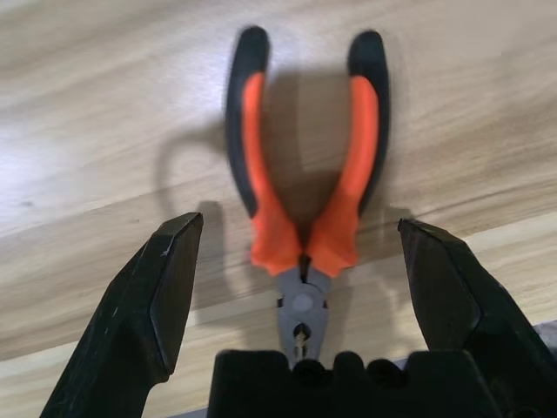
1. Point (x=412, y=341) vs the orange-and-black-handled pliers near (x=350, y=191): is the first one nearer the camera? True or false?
False
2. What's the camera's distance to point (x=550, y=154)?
13.2 centimeters
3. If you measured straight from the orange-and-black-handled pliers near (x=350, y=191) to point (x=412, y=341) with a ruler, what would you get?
8.5 centimeters
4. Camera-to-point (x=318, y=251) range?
12.5 centimeters
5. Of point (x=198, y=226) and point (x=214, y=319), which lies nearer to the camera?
Point (x=198, y=226)
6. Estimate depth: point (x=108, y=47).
12.7 centimeters
